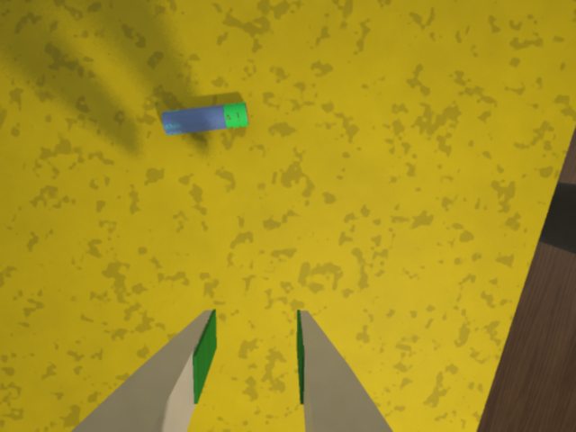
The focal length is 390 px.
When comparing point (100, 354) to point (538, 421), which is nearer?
point (100, 354)

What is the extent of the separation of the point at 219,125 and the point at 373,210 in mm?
112

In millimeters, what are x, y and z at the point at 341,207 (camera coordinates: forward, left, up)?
(254, -35, 6)

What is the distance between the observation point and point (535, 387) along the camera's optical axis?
1253 mm

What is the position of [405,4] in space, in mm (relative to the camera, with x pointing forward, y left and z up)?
(235, -71, 128)

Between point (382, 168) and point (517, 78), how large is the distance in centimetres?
9.9

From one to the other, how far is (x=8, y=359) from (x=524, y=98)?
383 millimetres

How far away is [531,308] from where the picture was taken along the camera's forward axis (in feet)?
3.963

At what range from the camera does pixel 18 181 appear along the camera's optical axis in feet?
0.811

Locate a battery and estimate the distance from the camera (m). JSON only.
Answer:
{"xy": [205, 119], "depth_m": 0.229}

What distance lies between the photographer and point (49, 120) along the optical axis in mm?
241

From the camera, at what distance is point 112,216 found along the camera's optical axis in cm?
25.2

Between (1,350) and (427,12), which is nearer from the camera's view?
(427,12)

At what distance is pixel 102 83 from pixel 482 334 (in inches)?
11.85

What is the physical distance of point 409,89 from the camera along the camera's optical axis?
0.243 m

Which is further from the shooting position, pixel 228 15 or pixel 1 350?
pixel 1 350

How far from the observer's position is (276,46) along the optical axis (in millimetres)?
237

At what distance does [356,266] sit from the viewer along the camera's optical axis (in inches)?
10.29
